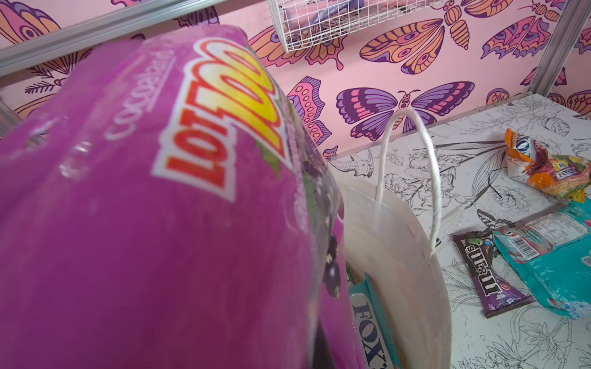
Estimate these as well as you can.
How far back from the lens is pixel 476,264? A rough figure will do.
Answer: Approx. 0.36 m.
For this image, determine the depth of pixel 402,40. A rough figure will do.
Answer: Approx. 0.50 m.
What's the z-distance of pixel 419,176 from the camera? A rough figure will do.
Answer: Approx. 0.53 m.
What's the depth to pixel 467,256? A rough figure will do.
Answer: Approx. 0.38 m.
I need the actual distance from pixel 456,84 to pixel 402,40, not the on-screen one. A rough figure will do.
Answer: Approx. 0.21 m.
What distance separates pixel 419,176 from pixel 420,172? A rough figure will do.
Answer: Approx. 0.01 m.
